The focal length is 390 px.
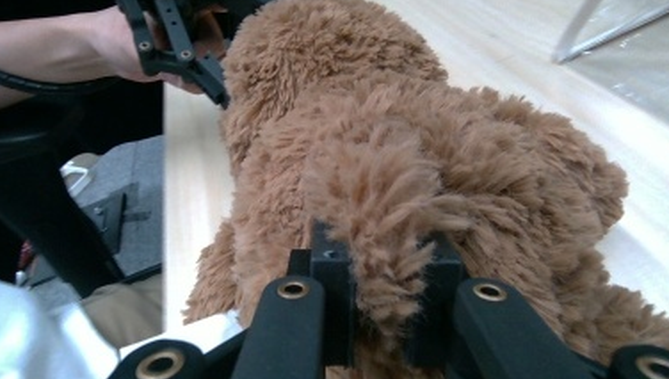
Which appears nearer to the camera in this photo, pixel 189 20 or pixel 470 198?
pixel 470 198

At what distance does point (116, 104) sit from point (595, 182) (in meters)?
1.40

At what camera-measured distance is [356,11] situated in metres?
0.19

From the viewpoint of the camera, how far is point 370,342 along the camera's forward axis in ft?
0.27

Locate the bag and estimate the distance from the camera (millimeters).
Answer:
(637, 40), 329 millimeters

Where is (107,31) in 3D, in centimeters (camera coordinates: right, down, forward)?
(-17.4, -12.2, 29.7)

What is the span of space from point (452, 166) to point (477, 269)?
0.091 feet

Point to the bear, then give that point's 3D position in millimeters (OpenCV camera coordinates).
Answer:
(417, 164), at (20, -6, 92)

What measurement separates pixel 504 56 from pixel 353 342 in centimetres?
35.5

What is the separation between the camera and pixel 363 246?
8.2 centimetres

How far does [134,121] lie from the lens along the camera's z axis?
51.94 inches

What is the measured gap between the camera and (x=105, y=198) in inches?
57.16

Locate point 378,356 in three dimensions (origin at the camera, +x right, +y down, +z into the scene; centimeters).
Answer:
(0.9, 3.6, 8.1)

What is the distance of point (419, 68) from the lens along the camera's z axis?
0.616ft

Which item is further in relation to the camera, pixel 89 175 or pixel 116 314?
pixel 89 175

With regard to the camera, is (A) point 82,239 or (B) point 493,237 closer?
(B) point 493,237

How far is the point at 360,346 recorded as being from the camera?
8.2 cm

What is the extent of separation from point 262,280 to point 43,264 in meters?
1.56

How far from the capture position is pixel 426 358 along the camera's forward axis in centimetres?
7.7
